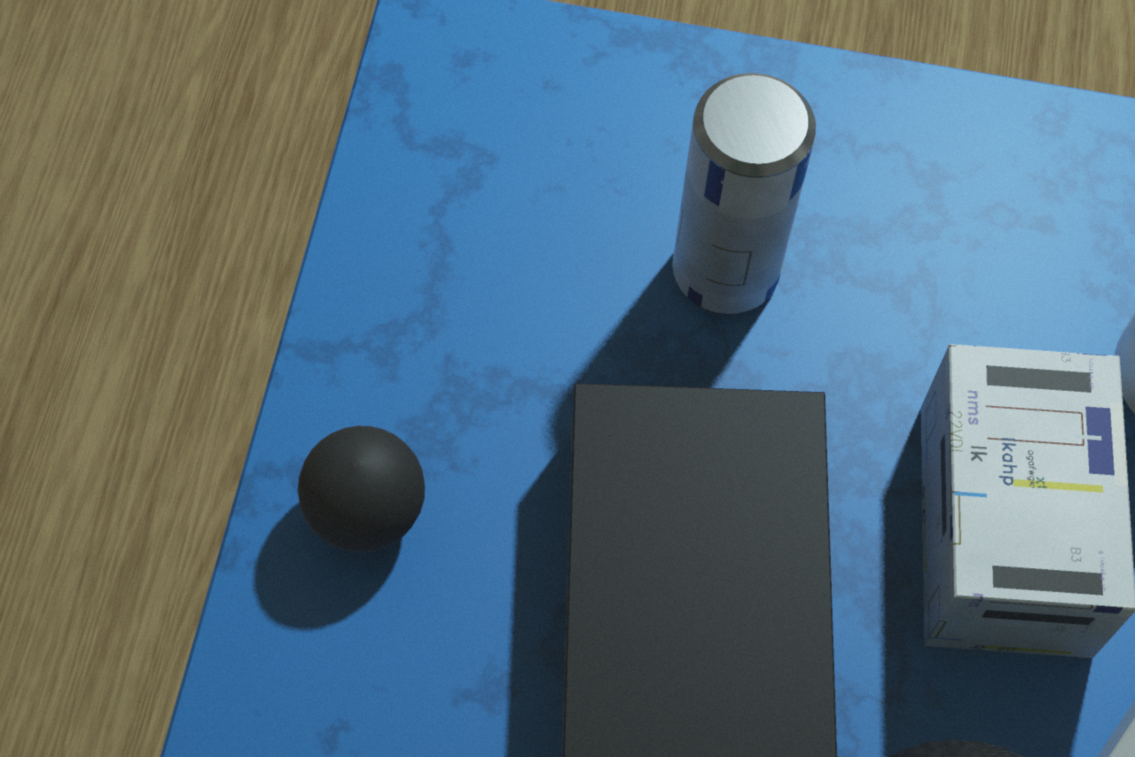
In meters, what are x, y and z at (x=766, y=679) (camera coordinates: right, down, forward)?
(0.083, 0.125, 0.785)

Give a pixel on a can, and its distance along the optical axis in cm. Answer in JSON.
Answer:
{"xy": [741, 191], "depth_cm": 81.4}

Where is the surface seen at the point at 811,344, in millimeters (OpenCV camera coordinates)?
(118, -17, 915)

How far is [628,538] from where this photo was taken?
0.811 metres

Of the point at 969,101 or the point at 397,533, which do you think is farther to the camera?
the point at 969,101

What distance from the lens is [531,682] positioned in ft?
2.751

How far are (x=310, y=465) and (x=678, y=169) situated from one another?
25.5 cm

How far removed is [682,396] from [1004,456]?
14.2 centimetres

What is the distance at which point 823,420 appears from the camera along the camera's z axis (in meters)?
0.838

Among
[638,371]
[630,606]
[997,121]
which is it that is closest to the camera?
[630,606]

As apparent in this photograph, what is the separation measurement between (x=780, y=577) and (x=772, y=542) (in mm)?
16

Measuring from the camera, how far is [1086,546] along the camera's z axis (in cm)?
79.9

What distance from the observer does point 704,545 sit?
31.92 inches

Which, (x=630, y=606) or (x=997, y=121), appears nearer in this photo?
(x=630, y=606)

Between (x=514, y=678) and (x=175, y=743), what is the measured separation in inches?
5.93

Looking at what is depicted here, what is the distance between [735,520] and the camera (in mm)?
816

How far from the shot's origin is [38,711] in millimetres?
1683

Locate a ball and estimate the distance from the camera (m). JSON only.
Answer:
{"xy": [361, 488], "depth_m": 0.818}

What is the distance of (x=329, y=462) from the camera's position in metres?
0.824
